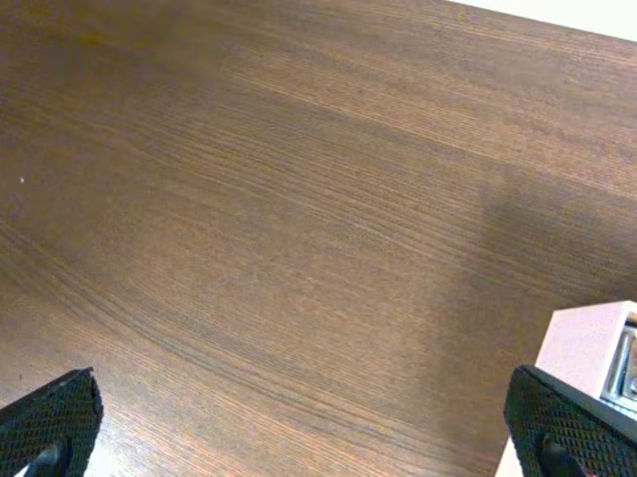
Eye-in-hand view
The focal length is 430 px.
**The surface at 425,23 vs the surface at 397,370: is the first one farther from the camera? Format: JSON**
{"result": true}

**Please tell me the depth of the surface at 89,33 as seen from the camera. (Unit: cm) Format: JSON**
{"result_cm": 48.0}

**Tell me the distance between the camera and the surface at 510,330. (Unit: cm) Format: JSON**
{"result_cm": 35.5}

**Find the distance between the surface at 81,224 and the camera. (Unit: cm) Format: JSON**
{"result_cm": 42.6}

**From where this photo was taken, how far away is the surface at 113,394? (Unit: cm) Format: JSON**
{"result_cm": 38.3}

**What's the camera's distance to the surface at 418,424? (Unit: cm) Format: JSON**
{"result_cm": 34.7}

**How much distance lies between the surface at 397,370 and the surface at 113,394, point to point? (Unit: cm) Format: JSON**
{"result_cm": 25.4}

